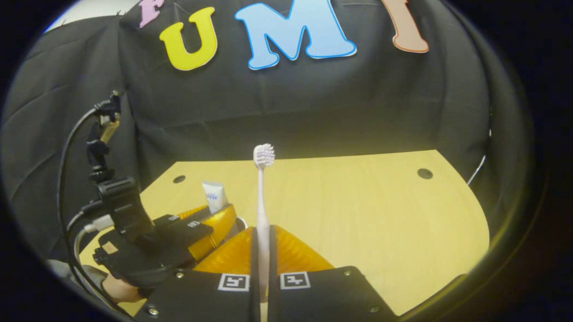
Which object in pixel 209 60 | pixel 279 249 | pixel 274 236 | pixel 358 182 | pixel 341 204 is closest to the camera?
pixel 279 249

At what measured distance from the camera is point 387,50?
364 millimetres

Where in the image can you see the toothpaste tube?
(214, 195)

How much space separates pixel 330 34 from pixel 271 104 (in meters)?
0.347

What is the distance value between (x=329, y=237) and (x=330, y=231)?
0.016 m

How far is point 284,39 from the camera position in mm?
446

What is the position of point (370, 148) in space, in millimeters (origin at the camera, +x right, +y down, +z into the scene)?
(300, -48, 577)

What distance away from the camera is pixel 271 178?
545 mm

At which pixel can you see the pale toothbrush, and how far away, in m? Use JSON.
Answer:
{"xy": [263, 236], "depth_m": 0.129}

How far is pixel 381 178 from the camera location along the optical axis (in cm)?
45.0

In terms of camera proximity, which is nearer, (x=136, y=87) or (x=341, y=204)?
(x=341, y=204)

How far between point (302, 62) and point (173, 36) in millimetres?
650

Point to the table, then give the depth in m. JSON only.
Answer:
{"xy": [377, 226], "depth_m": 0.305}

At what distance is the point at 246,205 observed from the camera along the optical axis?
432mm

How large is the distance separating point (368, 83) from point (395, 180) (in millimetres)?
331

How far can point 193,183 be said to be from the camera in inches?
21.36

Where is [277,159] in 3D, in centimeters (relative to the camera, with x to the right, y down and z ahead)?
(-3.4, -0.9, 71.2)

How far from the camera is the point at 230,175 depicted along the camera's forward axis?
58.2cm

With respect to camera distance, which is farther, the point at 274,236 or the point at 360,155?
the point at 360,155

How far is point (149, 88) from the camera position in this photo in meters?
0.669
